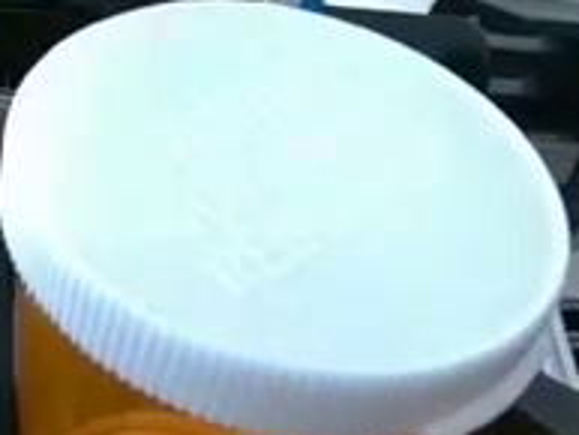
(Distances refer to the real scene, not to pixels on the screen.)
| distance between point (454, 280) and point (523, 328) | 0.5 centimeters. |
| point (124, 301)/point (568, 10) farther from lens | Point (568, 10). |
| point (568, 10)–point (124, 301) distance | 15.1 centimeters. |
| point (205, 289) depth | 6.4 centimeters. |
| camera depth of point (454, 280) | 7.1 centimeters. |
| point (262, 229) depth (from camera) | 6.9 centimeters. |
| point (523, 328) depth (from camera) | 7.0 centimeters. |
